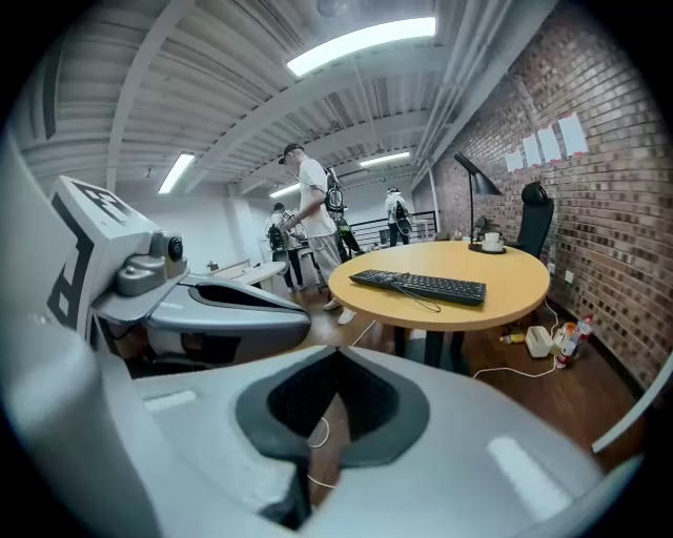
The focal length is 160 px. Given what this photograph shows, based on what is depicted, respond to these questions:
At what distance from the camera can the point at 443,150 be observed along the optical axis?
2.91 meters

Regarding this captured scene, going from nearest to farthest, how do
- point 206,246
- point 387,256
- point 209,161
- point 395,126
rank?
1. point 387,256
2. point 209,161
3. point 395,126
4. point 206,246

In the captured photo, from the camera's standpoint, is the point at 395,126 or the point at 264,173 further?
the point at 264,173

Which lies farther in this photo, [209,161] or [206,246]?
[206,246]

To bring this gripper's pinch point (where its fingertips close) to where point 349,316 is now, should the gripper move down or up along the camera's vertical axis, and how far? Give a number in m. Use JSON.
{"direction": "down", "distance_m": 0.484}

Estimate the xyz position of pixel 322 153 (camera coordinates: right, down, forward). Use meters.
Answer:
(-0.330, -2.471, 2.979)

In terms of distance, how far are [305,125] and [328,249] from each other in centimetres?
268.1

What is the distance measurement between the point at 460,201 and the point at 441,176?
1281 millimetres

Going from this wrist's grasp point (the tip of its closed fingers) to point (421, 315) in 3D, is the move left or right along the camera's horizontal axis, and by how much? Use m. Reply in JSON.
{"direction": "right", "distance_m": 0.200}

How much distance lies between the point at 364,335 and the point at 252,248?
434.0cm

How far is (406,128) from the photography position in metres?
2.34

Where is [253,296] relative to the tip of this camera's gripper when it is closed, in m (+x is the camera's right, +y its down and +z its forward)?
(-0.063, -0.029, 0.017)

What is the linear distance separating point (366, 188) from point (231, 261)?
490.5 centimetres

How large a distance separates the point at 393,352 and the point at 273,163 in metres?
4.41

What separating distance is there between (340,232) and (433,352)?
1325 millimetres

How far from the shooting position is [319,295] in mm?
2593

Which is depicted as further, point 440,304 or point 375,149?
point 375,149

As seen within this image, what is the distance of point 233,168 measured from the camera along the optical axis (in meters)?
3.11

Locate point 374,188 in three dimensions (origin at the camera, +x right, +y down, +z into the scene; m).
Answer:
(1.283, -2.768, 5.076)

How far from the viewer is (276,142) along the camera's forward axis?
2.65 m

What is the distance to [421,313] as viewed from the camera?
1.130 feet

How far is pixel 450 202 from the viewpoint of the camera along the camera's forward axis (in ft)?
11.00

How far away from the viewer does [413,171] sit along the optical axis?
4.59m

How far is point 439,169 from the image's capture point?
3557 mm

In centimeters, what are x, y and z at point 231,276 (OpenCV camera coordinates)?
(-101.0, 7.8, 135.7)

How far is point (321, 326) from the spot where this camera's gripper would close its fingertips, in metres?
1.74

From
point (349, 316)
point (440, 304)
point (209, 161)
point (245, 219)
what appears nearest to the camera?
point (440, 304)
